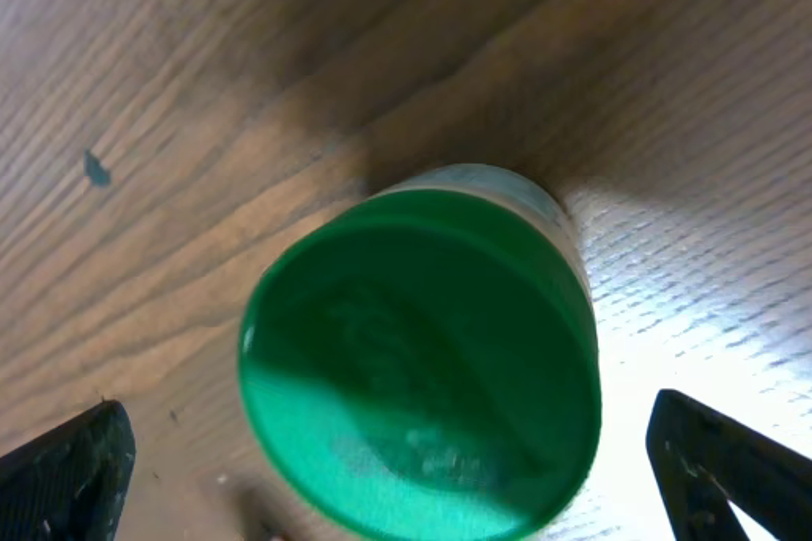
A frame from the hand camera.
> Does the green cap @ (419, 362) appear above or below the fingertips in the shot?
above
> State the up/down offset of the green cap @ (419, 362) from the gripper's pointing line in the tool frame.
18 millimetres up
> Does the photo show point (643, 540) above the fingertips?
no
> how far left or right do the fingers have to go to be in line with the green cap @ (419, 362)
7 millimetres right
